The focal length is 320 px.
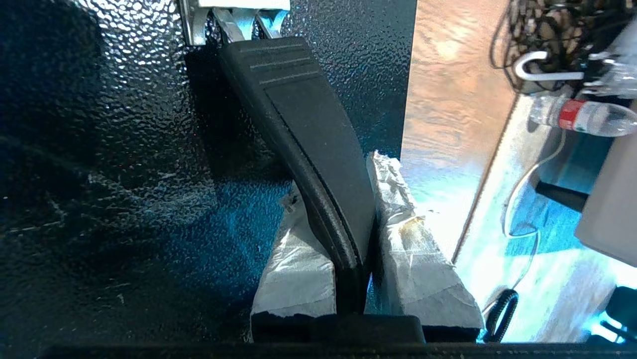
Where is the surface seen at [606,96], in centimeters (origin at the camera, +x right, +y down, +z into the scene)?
(62.2, -18.0, 68.0)

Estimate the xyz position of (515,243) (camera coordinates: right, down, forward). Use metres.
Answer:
(0.586, 0.182, 0.936)

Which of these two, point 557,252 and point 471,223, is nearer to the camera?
point 471,223

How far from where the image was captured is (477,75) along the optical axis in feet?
2.117

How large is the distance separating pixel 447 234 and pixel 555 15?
1.724 ft

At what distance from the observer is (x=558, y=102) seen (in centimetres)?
71.6

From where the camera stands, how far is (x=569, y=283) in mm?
1358

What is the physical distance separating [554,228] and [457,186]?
1.948 ft

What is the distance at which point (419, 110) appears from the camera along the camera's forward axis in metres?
0.582

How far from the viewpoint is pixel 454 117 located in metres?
0.642

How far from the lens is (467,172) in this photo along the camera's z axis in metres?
0.721

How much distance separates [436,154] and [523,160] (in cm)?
32.4

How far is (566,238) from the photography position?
1.144 m

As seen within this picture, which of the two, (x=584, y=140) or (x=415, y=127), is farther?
(x=584, y=140)

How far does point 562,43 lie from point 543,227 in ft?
1.818

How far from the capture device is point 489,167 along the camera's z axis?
764 millimetres

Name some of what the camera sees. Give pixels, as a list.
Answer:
- water bottle (582, 115)
